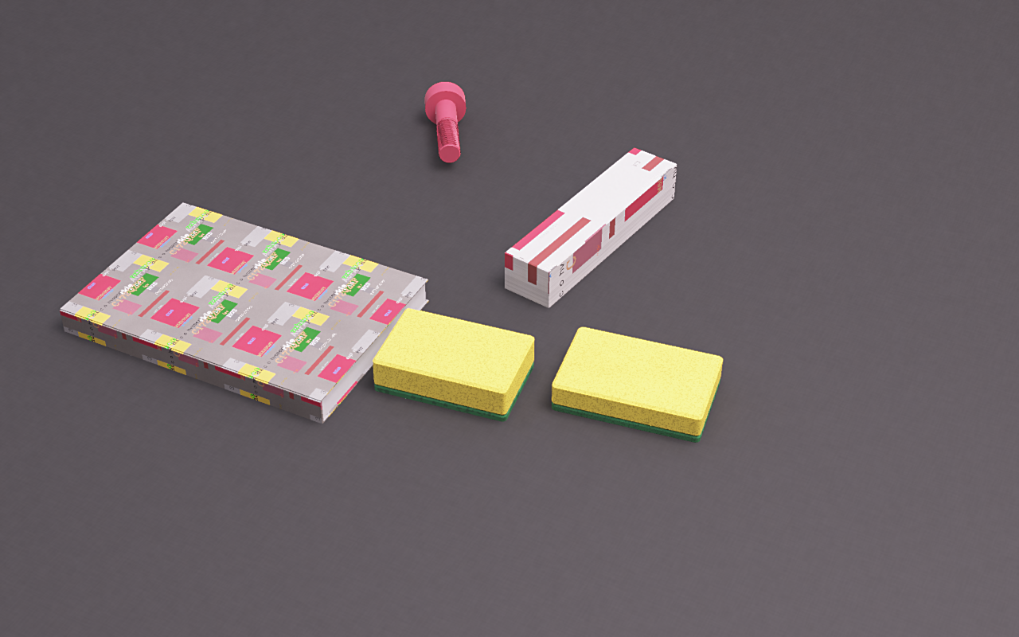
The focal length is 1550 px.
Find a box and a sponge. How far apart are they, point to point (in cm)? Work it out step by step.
Box: at (589, 227), depth ≈ 127.1 cm
Sponge: at (454, 364), depth ≈ 114.7 cm
Difference in the image plane ≈ 15.2 cm
Depth difference = 127.1 - 114.7 = 12.4 cm
Distance = √(difference in the image plane² + depth difference²) = √(15.2² + 12.4²) = 19.6 cm
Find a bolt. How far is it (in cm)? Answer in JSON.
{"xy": [446, 117], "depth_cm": 141.8}
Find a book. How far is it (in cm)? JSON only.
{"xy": [246, 310], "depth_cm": 120.9}
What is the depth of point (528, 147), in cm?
143.2
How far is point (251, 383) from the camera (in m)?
1.152
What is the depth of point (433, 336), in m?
1.172
